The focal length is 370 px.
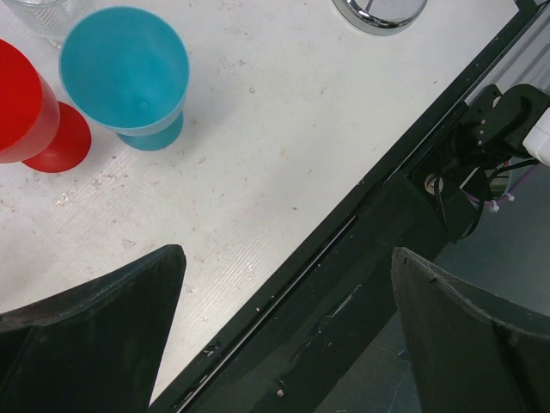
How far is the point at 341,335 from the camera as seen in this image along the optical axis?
48.3 centimetres

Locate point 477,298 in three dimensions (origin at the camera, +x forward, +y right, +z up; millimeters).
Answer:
(87, 49, -22)

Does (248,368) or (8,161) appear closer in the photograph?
(8,161)

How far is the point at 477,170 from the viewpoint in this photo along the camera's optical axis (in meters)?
0.524

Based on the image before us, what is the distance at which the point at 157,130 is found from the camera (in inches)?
11.27

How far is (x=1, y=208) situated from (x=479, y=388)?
1.477ft

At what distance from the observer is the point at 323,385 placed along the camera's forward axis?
0.479m

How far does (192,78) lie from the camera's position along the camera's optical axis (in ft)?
1.414

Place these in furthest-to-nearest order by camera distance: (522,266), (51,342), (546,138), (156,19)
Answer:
(522,266), (546,138), (156,19), (51,342)

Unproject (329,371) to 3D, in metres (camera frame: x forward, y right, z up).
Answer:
(0.481, 0.072, -0.216)

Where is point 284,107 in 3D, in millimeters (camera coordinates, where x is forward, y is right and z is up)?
(458, 13, 120)

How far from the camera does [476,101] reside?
0.523m

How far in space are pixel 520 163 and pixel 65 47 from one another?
1.952 ft

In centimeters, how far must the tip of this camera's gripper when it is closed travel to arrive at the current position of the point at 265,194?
30.9

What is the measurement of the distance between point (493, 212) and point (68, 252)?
566mm

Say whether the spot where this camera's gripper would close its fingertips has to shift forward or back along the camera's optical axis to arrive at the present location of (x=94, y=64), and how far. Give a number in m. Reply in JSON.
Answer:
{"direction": "forward", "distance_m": 0.129}

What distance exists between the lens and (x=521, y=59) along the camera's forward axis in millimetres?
547

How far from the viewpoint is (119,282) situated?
10.2 cm

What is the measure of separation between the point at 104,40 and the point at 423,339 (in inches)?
11.09

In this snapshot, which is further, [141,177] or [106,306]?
[141,177]

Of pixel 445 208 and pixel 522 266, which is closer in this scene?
pixel 445 208

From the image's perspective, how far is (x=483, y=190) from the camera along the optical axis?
0.531 metres

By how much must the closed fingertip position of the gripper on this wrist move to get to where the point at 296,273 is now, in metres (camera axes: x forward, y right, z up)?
(0.323, 0.023, -0.066)

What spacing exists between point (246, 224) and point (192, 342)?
0.152 metres

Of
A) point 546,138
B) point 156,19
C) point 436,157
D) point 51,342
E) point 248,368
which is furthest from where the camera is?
point 436,157

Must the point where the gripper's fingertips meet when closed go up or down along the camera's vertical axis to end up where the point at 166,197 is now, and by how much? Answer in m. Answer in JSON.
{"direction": "up", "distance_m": 0.029}

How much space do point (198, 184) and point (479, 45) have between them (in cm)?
44.9
